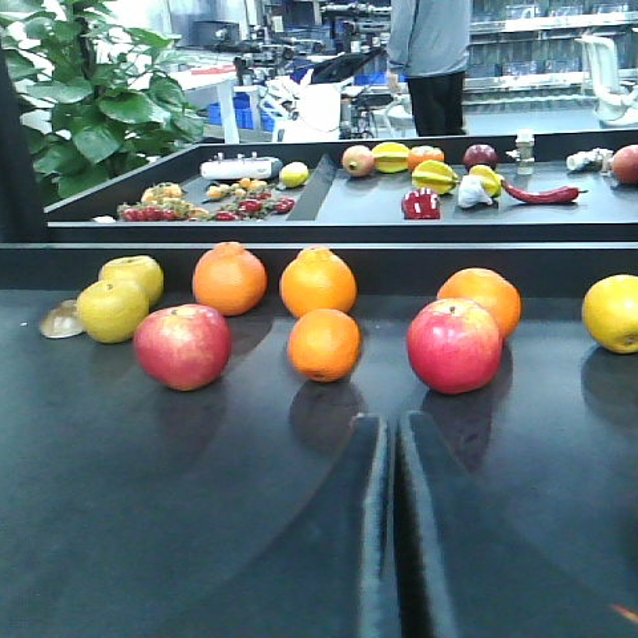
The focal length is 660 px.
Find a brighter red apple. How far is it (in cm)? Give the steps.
Location: (182, 342)
Opposite edges: (174, 307), (194, 388)
Apparent size = sqrt((194 - 174)^2 + (388 - 307)^2) = 83 px
Physical size: about 8.9 cm
Depth = focal length * physical size / apparent size = 660 * 8.9 / 83 = 70.8 cm
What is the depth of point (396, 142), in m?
1.602
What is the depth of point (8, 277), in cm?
102.8
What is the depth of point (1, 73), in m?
1.001
